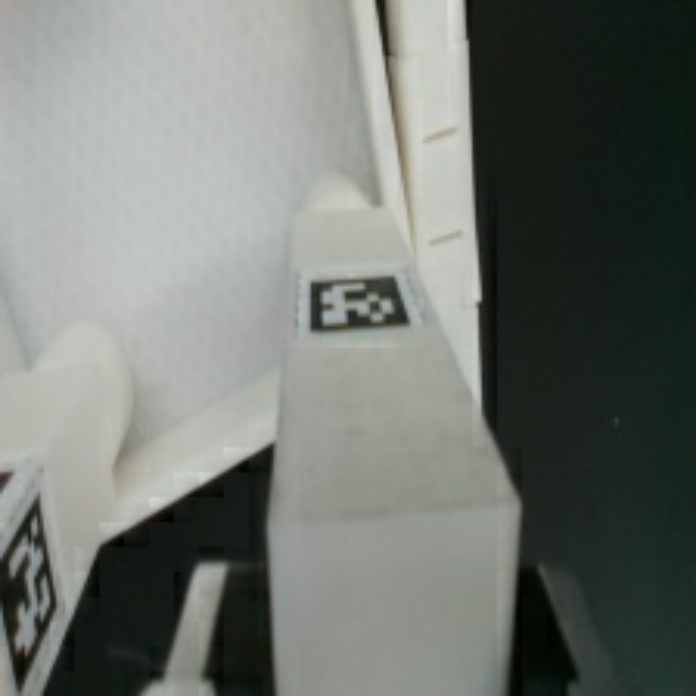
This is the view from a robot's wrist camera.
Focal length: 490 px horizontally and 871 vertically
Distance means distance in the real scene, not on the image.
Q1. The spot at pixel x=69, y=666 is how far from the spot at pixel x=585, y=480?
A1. 23.8 centimetres

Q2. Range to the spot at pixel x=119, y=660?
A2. 22.1 centimetres

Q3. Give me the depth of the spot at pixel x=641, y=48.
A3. 19.2 centimetres

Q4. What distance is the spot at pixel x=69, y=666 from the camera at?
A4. 22.0 centimetres

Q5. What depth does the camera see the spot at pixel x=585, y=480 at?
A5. 22.6 centimetres

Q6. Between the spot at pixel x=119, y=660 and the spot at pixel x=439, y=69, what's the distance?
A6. 19.6 centimetres

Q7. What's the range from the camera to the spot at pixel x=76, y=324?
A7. 18.8 centimetres

